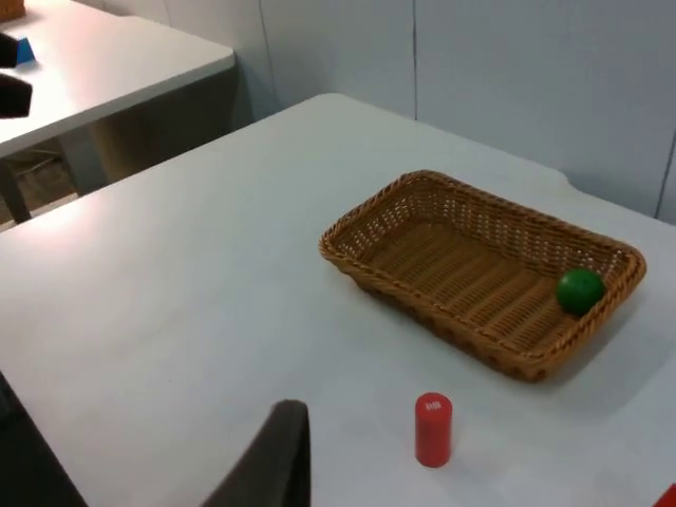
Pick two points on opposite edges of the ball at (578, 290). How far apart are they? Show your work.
True span ≈ 4.5 cm
Opposite edges: (562, 307), (596, 273)
Span in pixels = √((596 - 562)² + (307 - 273)²) = 48 px
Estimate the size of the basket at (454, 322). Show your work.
True span ≈ 30.2 cm
Opposite edges: (335, 220), (604, 323)
Span in pixels = √((604 - 335)² + (323 - 220)²) = 288 px
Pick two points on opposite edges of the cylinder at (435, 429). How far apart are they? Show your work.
True span ≈ 2.8 cm
Opposite edges: (415, 429), (451, 429)
Span in pixels = 451 - 415 = 36 px
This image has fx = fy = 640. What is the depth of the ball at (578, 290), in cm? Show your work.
Distance = focal length × true span / span in pixels = 640 × 4.5 / 48 = 60.0 cm
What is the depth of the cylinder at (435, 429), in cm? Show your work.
Distance = focal length × true span / span in pixels = 640 × 2.8 / 36 = 49.8 cm
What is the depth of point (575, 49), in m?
0.793
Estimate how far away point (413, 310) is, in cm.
64.1
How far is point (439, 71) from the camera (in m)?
0.970
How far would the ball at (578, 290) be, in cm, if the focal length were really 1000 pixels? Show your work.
Distance = focal length × true span / span in pixels = 1000 × 4.5 / 48 = 93.8 cm
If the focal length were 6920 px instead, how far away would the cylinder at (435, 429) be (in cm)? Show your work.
Distance = focal length × true span / span in pixels = 6920 × 2.8 / 36 = 538.2 cm
